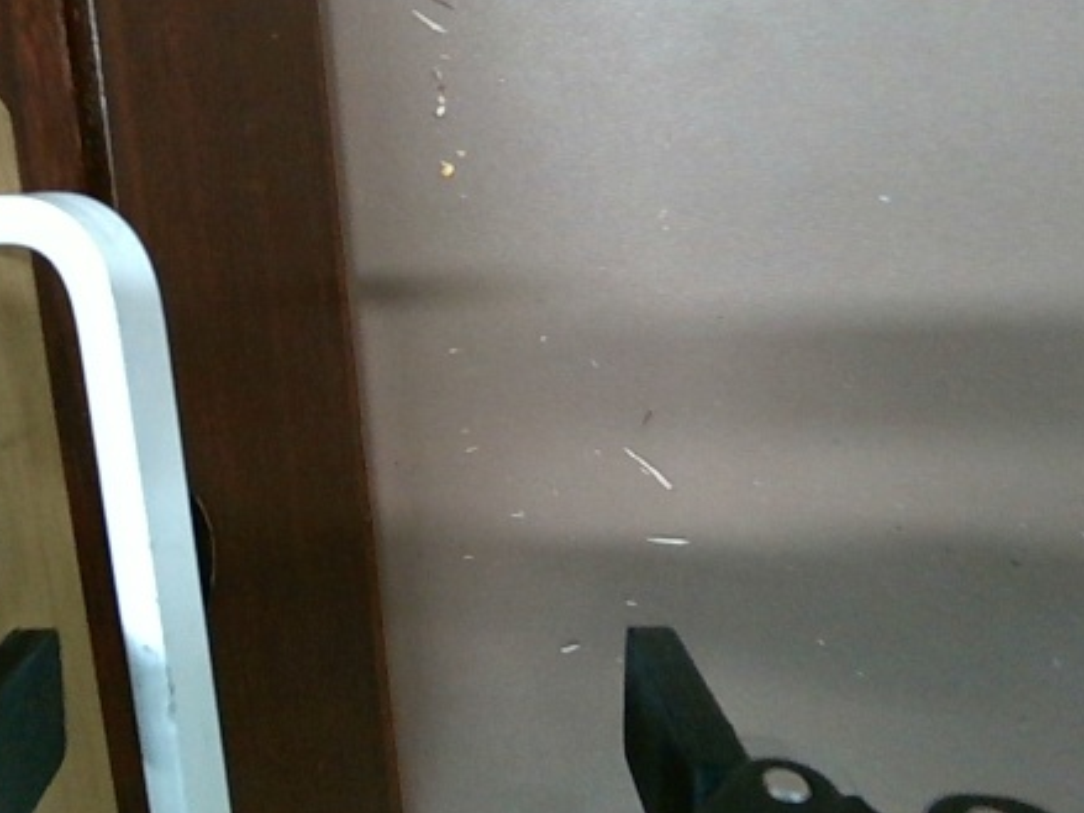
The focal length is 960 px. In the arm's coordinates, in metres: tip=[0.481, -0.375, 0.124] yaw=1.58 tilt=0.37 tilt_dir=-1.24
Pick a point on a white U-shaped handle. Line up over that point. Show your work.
White U-shaped handle: pixel (82, 238)
Going straight down, the gripper lands at: (524, 423)
Offset right in the image ≈ -0.028 m
Offset up in the image ≈ 0.076 m
Image right, in the arm's axes = (cos(yaw), sin(yaw)) = (cos(1.58), sin(1.58)) = (-0.009, 1.000)
Image up, in the arm's axes = (-sin(yaw), cos(yaw)) = (-1.000, -0.009)
Move = offset right × image right + offset up × image up = -0.028 × (-0.009, 1.000) + 0.076 × (-1.000, -0.009) = (-0.076, -0.029) m
Target = tip + move = (0.481, -0.375) + (-0.076, -0.029) = (0.405, -0.404) m
Distance to move = √((-0.076)² + (-0.029)²) = 0.081 m
Already lined up (within 0.02 m)? 0.081 ≥ 0.02, so no
